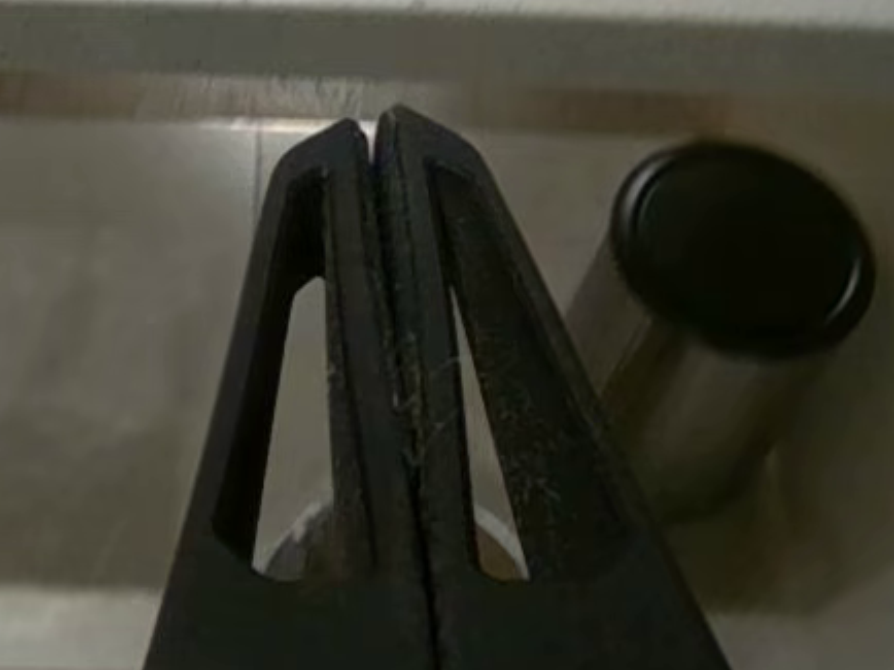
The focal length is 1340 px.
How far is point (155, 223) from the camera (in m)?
1.416
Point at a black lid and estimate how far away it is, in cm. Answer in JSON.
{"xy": [744, 256], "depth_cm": 103.4}
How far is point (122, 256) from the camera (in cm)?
139.0
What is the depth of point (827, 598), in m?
1.147
